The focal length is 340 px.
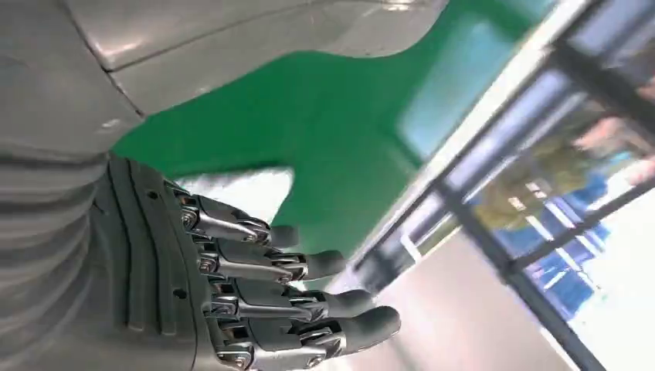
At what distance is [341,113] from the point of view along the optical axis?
0.301m

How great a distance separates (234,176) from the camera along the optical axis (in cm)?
29.1

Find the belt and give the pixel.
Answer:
[341, 116]
